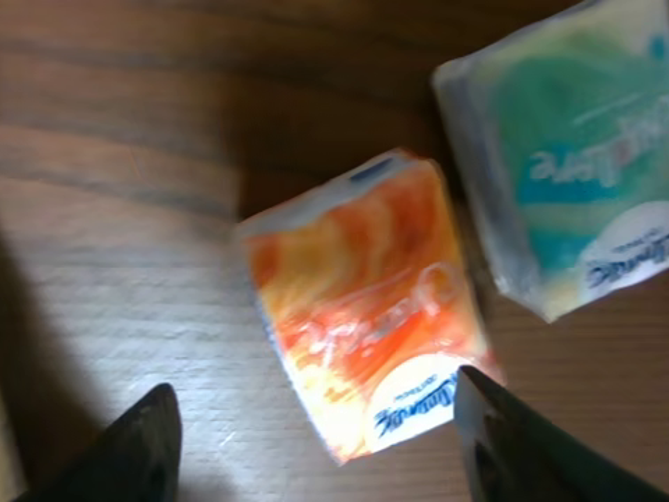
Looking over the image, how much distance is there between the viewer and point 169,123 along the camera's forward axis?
0.401ft

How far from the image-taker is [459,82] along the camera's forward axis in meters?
0.12

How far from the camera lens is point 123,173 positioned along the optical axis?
123 millimetres

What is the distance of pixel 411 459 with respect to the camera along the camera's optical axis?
0.16 metres

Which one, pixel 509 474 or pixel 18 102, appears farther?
pixel 18 102

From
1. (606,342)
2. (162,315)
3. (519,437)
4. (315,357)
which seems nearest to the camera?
(519,437)

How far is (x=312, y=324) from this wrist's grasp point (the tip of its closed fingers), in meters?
0.02

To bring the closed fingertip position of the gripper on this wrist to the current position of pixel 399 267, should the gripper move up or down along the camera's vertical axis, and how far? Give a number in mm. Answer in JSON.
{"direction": "up", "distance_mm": 31}

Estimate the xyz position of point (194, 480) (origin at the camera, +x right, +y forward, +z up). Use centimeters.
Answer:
(-4.8, 14.9, -7.8)

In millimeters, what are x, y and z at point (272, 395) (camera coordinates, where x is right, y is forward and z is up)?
(-21, 148, -47)

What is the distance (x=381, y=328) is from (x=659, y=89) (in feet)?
0.29

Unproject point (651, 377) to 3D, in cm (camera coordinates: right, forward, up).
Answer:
(11.6, 17.3, -4.6)

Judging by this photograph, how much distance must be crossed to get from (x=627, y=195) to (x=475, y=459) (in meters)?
0.08

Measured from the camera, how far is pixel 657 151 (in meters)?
0.12

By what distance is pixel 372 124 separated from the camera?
0.13 m

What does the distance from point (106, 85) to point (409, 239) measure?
0.293 feet

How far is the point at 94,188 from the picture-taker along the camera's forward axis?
4.81 inches

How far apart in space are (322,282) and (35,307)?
0.292ft

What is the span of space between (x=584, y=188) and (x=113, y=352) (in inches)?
5.45

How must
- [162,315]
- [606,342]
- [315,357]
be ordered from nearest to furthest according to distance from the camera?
[315,357]
[162,315]
[606,342]

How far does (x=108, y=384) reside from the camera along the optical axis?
136mm

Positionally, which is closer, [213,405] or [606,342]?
[213,405]

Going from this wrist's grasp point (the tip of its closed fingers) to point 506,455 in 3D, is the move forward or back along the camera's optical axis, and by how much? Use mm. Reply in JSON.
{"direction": "back", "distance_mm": 21}

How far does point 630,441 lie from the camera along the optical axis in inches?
7.05

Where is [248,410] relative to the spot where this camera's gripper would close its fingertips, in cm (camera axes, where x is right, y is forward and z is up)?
(-2.1, 5.3, -1.8)

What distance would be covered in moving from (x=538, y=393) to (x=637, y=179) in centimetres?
8.5
